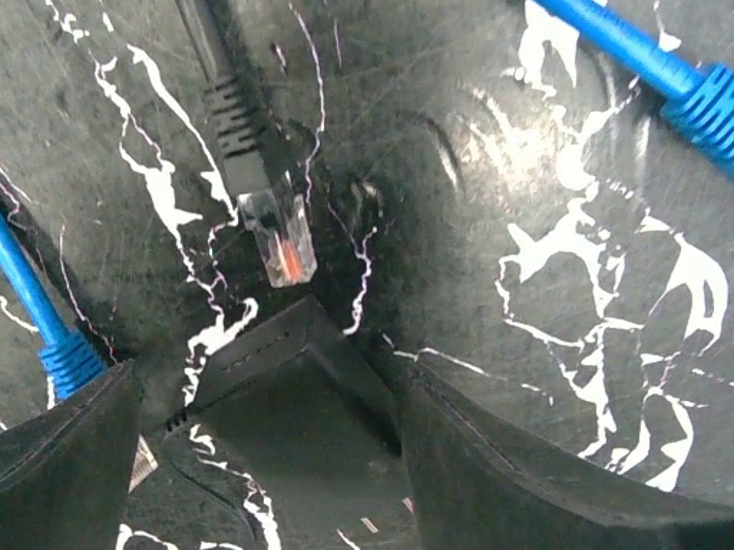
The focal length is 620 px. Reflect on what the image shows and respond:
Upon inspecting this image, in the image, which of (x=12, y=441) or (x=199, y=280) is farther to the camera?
(x=199, y=280)

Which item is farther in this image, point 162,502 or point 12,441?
point 162,502

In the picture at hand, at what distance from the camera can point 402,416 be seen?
0.147 m

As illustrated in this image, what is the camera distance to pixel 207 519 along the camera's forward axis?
0.185m

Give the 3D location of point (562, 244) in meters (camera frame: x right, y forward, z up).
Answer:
(0.044, 0.151, 0.007)

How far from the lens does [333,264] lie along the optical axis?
150 millimetres

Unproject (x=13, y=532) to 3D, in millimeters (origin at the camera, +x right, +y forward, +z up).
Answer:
(-44, 71, -32)

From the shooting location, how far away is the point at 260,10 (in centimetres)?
12.5

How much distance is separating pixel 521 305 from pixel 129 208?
97 millimetres

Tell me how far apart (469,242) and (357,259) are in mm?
26

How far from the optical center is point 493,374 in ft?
0.545

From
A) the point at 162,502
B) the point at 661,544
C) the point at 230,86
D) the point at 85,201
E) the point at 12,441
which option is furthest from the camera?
the point at 162,502

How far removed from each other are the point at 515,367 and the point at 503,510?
0.084 m

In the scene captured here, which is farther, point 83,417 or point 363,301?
point 363,301

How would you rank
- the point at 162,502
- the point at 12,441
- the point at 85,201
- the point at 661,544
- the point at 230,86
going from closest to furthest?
1. the point at 661,544
2. the point at 12,441
3. the point at 230,86
4. the point at 85,201
5. the point at 162,502

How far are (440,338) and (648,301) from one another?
0.162 feet

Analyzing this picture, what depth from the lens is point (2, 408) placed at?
16.3 cm

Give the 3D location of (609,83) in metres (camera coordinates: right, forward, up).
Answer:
(0.049, 0.136, 0.039)

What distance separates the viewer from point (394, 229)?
0.484 ft

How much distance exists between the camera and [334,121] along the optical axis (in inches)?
5.34

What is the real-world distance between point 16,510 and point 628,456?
0.522 ft

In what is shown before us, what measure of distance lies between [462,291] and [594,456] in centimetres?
6.5

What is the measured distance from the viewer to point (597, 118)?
0.457ft
